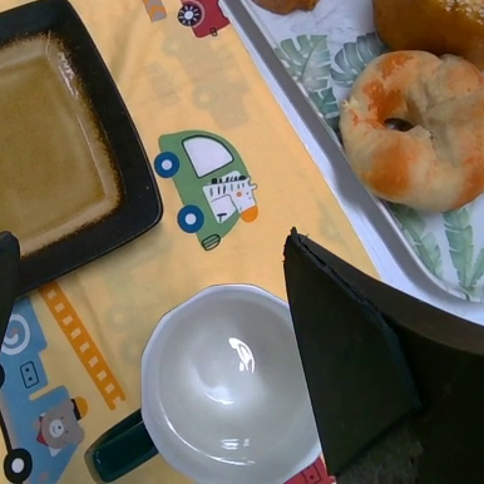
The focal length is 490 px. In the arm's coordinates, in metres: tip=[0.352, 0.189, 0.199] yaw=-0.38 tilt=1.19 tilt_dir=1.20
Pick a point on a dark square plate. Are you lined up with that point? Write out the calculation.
Dark square plate: pixel (50, 16)
Spot straight below the gripper: (170, 300)
Offset right in the picture ≈ -0.089 m
Offset up in the picture ≈ 0.202 m
Picture right, in the arm's axes = (cos(yaw), sin(yaw)) = (cos(-0.38), sin(-0.38)) = (0.929, -0.371)
Picture up, in the arm's axes = (-sin(yaw), cos(yaw)) = (0.371, 0.929)
Move = offset right × picture right + offset up × picture up = -0.089 × (0.929, -0.371) + 0.202 × (0.371, 0.929) = (-0.008, 0.221) m
Goal = tip + move = (0.352, 0.189) + (-0.008, 0.221) = (0.344, 0.410) m
Length of the move = √((-0.008)² + 0.221²) = 0.221 m
Lined up (within 0.02 m)? 0.221 ≥ 0.02, so no
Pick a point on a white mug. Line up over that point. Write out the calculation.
White mug: pixel (226, 414)
Spot straight below the gripper: (170, 300)
Offset right in the picture ≈ 0.035 m
Offset up in the picture ≈ -0.068 m
Picture right, in the arm's axes = (cos(yaw), sin(yaw)) = (cos(-0.38), sin(-0.38)) = (0.929, -0.371)
Picture up, in the arm's axes = (-sin(yaw), cos(yaw)) = (0.371, 0.929)
Move = offset right × picture right + offset up × picture up = 0.035 × (0.929, -0.371) + (-0.068) × (0.371, 0.929) = (0.007, -0.076) m
Goal = tip + move = (0.352, 0.189) + (0.007, -0.076) = (0.359, 0.113) m
Length of the move = √(0.007² + (-0.076)²) = 0.076 m
Lined up already (within 0.02 m)? 0.076 ≥ 0.02, so no
